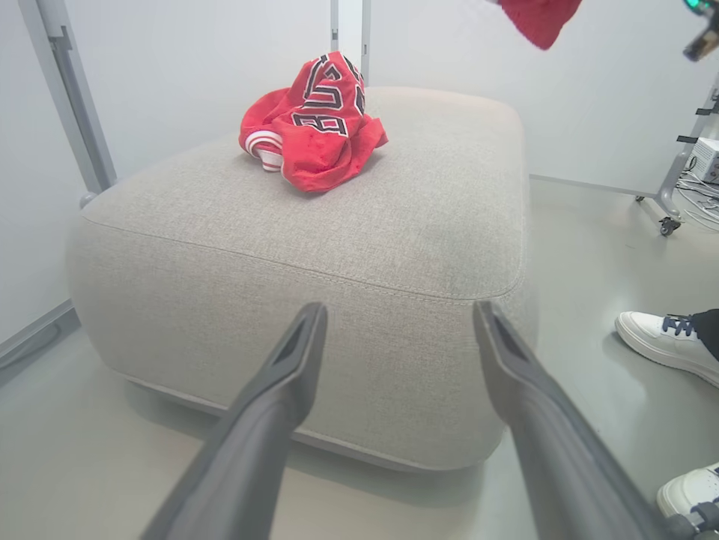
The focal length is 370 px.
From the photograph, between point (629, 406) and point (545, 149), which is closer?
point (629, 406)

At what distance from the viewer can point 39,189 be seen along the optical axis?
1.938ft

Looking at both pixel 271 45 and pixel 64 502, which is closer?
pixel 64 502

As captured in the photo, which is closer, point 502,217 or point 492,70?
point 502,217

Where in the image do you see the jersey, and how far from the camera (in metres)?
(311, 124), 0.390 metres

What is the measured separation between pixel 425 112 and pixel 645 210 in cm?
96.0

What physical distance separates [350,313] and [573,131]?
106.1cm

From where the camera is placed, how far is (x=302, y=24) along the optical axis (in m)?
1.095

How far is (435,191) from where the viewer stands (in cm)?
40.0

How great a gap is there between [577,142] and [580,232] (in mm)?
287

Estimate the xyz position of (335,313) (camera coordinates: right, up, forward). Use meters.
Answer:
(-0.020, -0.038, 0.320)

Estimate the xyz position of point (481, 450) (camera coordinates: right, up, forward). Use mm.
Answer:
(124, -185, 364)

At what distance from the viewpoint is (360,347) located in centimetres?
32.1

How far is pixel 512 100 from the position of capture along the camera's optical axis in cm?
103.4

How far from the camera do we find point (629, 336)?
0.636m

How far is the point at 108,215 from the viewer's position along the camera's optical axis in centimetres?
40.2

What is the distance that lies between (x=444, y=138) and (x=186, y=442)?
1.879ft

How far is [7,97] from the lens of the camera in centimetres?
51.8

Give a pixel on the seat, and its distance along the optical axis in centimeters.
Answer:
[316, 224], 35.2 centimeters
